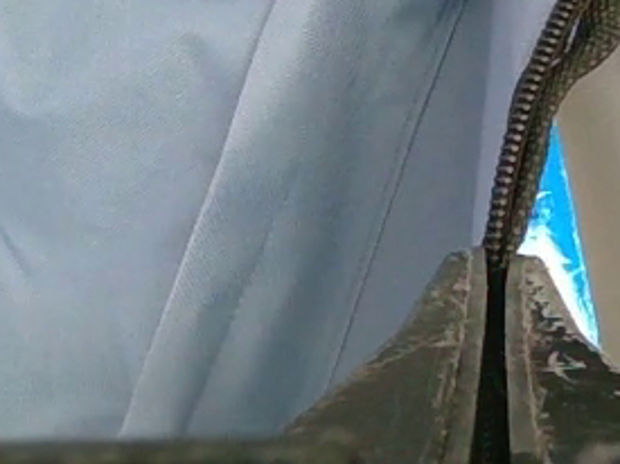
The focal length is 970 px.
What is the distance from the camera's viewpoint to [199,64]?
12.63 inches

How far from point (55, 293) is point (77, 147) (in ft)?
0.152

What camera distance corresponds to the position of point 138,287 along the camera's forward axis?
323mm

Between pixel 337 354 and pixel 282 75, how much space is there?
9.4cm

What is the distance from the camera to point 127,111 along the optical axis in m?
0.320

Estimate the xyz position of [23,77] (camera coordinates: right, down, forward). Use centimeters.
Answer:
(-8.7, -4.9, 32.4)

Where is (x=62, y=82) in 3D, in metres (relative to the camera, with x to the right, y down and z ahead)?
(-0.076, -0.048, 0.323)

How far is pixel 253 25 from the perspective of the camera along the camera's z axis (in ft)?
1.065

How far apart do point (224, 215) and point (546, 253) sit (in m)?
0.104

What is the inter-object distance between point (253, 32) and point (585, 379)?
249mm

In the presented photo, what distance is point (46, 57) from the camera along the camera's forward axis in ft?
1.066

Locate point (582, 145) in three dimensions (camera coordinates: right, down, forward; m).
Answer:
(0.101, -0.032, 0.348)

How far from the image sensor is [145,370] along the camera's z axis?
0.317m

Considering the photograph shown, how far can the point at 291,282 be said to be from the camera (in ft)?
1.055

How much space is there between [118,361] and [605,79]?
0.645 feet

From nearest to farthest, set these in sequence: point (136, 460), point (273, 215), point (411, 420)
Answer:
point (136, 460) → point (411, 420) → point (273, 215)

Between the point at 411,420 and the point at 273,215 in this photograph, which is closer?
the point at 411,420

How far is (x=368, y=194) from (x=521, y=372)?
239 millimetres

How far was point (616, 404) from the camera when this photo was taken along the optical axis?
8.5cm

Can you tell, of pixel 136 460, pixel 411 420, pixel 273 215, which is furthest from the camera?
pixel 273 215

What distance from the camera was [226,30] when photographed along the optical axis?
32.4cm

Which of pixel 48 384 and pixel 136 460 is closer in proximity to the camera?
pixel 136 460

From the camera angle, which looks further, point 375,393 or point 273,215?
point 273,215
